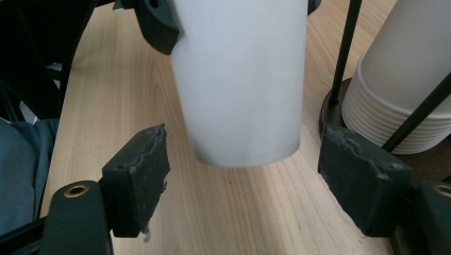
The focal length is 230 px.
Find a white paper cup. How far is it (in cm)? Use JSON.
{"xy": [238, 54], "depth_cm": 7.9}
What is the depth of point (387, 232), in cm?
7.0
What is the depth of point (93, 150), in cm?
24.8
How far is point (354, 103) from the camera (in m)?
0.179
